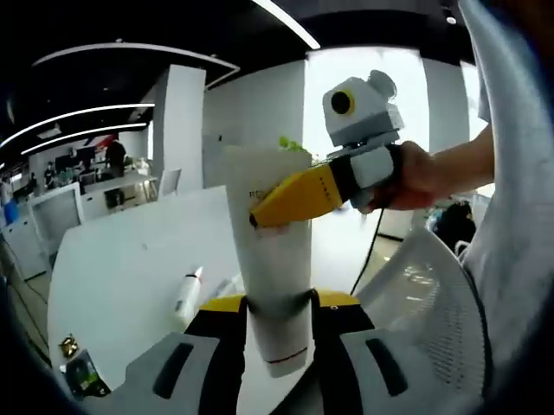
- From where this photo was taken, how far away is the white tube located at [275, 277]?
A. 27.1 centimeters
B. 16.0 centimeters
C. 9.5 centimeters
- C. 9.5 centimeters
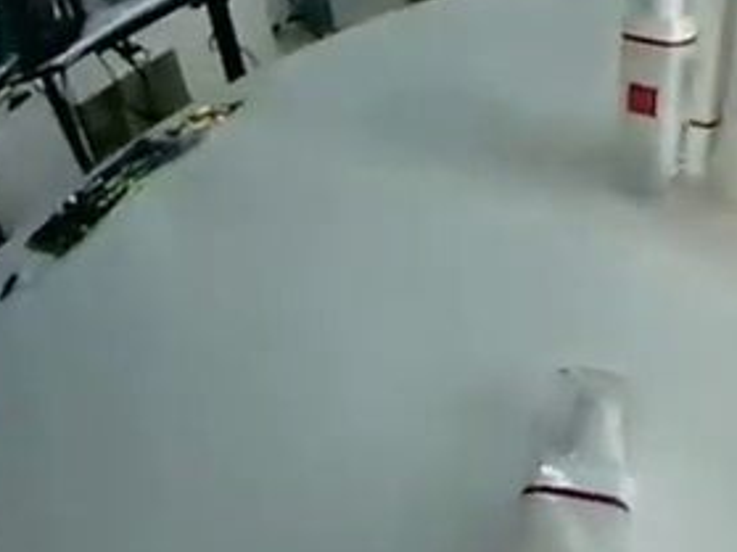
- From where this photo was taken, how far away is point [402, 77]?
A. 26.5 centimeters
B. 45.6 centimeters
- B. 45.6 centimeters
